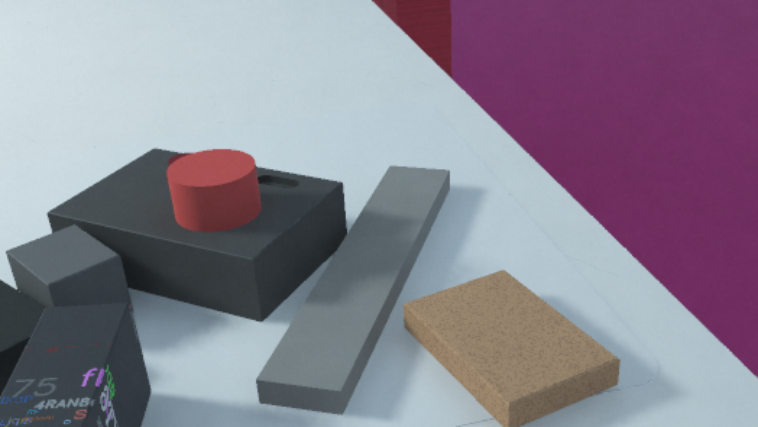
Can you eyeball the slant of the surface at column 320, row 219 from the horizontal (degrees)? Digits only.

90

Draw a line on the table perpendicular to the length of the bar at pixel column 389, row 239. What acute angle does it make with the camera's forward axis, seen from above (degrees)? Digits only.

74

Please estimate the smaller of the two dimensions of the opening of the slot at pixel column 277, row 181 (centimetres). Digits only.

1

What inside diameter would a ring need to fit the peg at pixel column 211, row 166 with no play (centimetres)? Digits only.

4

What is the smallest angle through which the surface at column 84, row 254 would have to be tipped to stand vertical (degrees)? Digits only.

90

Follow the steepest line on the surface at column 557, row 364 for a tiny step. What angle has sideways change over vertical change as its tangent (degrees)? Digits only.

90

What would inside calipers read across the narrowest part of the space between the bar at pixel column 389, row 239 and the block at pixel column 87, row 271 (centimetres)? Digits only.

8

